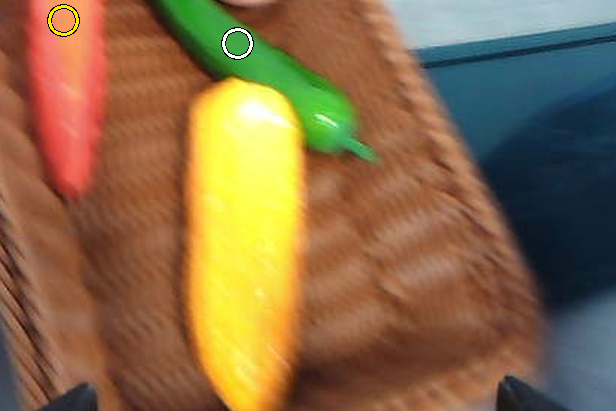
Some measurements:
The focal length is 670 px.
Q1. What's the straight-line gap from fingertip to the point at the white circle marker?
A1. Approximately 23.6 centimeters

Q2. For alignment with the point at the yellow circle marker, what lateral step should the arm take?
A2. Left 9.9 centimeters

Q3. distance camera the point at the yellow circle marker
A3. Approximately 28.0 centimeters

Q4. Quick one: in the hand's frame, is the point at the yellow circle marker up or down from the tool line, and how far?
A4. Up 5.6 centimeters

